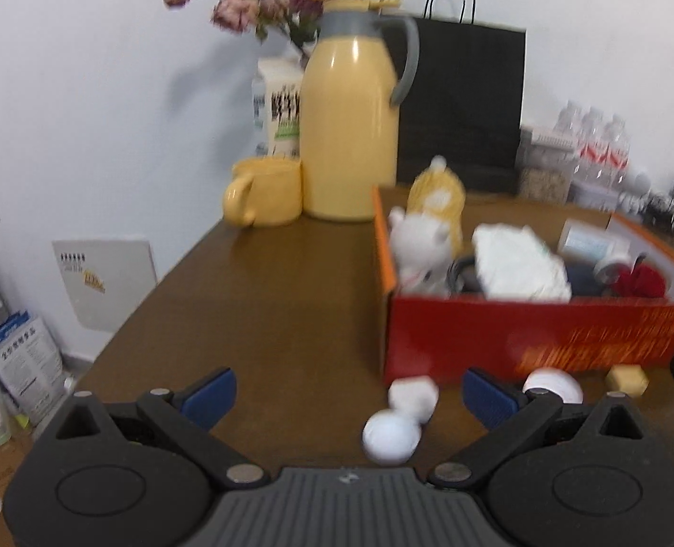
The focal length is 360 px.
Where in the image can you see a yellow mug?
(262, 199)

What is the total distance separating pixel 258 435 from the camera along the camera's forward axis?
0.183 meters

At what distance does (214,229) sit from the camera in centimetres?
45.8

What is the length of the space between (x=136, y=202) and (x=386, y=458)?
0.863m

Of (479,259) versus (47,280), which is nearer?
(479,259)

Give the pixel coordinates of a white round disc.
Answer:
[554, 386]

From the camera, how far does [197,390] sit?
110mm

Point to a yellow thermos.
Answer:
(350,123)

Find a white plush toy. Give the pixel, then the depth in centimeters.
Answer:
[421,251], 25.6 centimeters

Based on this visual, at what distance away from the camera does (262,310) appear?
0.965 ft

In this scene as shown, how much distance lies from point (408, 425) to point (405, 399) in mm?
19

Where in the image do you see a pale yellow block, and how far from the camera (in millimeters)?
(628, 380), 185 millimeters

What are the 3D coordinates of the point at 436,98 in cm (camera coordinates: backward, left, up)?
(-52.3, -16.2, 29.3)

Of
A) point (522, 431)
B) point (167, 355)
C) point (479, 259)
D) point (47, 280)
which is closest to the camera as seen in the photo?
point (522, 431)

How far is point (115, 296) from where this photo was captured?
921mm

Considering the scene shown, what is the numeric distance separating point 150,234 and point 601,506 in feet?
3.127

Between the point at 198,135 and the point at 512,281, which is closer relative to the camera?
the point at 512,281

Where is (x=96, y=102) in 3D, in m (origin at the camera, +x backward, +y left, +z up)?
(-0.662, 0.608, 0.433)

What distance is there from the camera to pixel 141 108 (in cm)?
67.0

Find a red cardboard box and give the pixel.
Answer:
(537, 336)

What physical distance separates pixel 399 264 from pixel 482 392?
0.157 meters

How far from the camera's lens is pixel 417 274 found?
10.45 inches

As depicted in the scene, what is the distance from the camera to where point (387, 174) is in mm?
473
